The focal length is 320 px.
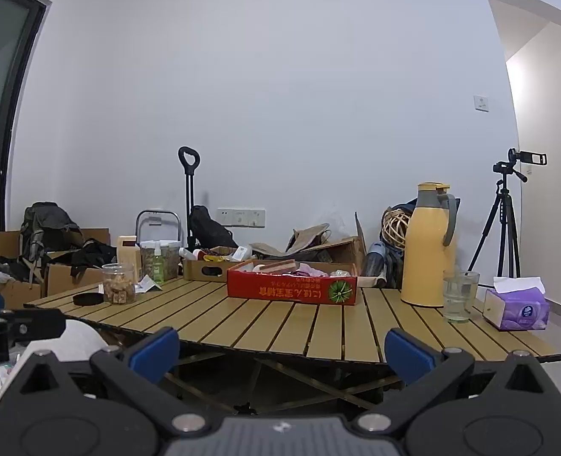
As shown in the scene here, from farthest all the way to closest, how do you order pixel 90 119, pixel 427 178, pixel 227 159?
1. pixel 90 119
2. pixel 227 159
3. pixel 427 178

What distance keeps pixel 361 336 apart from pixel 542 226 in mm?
2622

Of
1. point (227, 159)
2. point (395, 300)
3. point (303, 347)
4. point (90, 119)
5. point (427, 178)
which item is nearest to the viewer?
point (303, 347)

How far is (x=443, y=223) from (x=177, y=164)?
1.401 meters

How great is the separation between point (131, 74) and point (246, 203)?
46.74 inches

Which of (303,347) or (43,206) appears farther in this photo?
(43,206)

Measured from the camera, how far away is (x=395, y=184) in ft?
4.800

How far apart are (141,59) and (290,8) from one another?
98.1cm

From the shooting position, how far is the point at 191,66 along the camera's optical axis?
1.646 meters

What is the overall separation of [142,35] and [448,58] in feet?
6.270

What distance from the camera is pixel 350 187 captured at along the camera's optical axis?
1.503m

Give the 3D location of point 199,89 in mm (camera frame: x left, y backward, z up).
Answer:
(454, -1636, 792)

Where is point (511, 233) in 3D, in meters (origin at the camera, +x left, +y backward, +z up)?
(-0.970, -1.071, -0.001)

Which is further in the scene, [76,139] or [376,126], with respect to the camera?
[76,139]

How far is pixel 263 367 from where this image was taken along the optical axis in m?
0.622

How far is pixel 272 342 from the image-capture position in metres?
0.499

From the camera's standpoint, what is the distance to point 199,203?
1642 millimetres

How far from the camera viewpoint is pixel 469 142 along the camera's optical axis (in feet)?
4.557

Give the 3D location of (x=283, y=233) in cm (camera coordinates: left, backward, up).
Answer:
(-1.2, -156.6, -2.8)

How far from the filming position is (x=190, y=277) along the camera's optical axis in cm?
99.6

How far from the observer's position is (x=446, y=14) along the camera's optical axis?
138.6 centimetres

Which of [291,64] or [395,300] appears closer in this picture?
[395,300]

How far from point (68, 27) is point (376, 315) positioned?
2.806 metres
